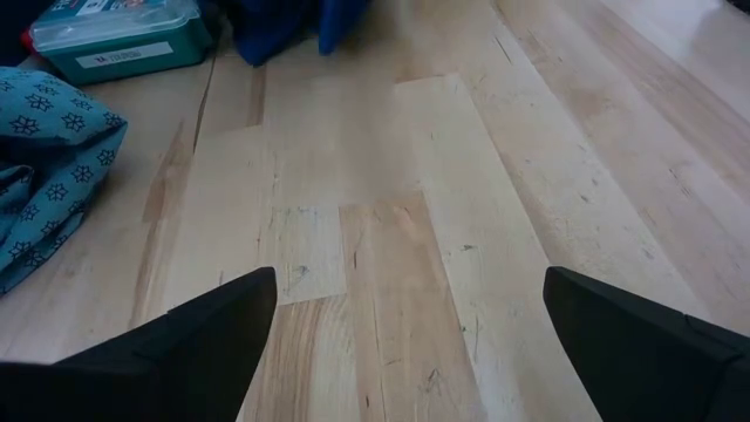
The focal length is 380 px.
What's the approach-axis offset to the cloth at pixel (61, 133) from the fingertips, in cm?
9.6 cm

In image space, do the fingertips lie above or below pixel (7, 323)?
above

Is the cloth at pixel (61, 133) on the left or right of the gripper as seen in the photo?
left

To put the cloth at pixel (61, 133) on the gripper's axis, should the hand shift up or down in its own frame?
up

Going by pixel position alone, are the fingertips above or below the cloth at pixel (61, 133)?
below

